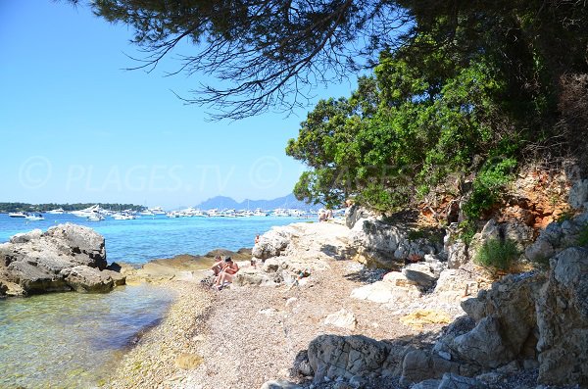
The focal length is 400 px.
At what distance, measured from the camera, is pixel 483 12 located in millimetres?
5516

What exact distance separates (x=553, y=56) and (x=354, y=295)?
22.8ft

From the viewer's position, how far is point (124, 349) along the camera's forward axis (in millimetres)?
9141

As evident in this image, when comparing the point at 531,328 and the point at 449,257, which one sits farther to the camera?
the point at 449,257

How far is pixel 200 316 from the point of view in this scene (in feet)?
37.1

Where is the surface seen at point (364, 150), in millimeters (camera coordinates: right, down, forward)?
(2002, -1260, 11406)

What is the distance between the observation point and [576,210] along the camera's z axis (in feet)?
25.7

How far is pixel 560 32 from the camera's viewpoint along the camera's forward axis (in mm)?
6145

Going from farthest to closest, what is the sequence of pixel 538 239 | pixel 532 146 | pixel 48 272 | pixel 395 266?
pixel 48 272, pixel 395 266, pixel 532 146, pixel 538 239

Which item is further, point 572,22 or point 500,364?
point 572,22

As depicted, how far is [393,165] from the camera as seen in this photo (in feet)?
37.5

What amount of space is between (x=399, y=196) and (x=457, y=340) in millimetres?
6884

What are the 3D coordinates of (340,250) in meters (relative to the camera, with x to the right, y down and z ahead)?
(1.94, 2.33, 16.67)

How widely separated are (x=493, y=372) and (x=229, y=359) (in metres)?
4.97

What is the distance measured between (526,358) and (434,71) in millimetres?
5594

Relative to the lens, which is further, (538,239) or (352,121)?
(352,121)

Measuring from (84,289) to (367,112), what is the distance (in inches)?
524

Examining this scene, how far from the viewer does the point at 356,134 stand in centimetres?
1235

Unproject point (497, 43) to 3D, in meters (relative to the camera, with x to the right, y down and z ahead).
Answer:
(4.15, -3.08, 8.14)

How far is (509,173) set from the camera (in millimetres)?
9438

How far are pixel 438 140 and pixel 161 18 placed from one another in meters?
7.81

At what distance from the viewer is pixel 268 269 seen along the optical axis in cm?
1627

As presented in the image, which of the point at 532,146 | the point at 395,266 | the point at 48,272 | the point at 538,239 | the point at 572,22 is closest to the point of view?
the point at 572,22
